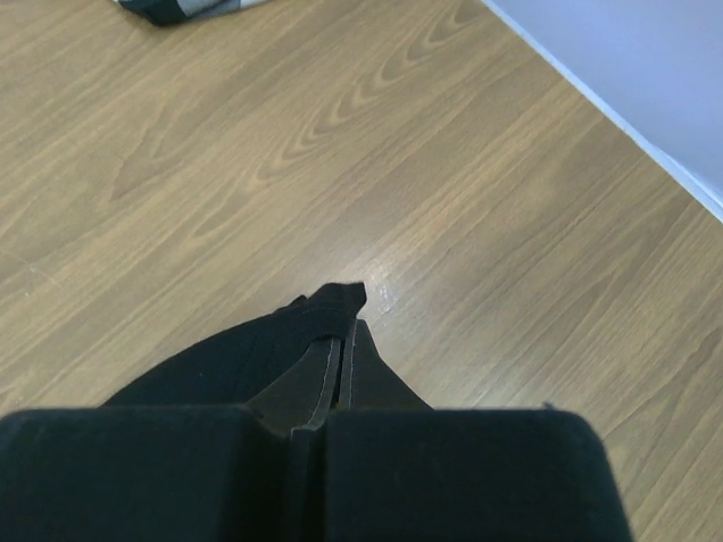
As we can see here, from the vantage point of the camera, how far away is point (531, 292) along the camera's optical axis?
296mm

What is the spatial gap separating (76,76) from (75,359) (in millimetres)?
203

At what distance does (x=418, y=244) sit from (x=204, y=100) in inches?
7.32

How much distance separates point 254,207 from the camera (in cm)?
30.3

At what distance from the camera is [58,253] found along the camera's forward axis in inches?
11.49

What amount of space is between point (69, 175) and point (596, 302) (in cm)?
36.8

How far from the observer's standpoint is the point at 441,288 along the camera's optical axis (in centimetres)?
29.5

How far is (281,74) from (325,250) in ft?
0.455

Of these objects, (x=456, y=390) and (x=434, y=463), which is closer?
(x=434, y=463)

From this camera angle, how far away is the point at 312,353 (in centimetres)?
11.2

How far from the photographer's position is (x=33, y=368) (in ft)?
0.902

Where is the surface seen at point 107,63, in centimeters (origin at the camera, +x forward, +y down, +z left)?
(32.5, -15.3, 18.6)

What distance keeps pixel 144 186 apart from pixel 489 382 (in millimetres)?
264

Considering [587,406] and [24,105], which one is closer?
[587,406]

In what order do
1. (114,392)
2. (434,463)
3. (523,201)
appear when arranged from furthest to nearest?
1. (523,201)
2. (114,392)
3. (434,463)

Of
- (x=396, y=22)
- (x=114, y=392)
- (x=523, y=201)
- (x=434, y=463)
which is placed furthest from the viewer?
(x=396, y=22)

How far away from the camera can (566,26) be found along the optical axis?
360 millimetres

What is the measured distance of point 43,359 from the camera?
276 mm

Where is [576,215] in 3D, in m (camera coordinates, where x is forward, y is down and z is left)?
(0.310, -0.039, -0.151)

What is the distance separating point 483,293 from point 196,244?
0.193 m

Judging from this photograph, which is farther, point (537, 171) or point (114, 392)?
point (537, 171)

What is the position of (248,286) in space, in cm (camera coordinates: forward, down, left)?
(29.1, 1.0, 7.4)

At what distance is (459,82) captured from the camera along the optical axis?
1.086 feet
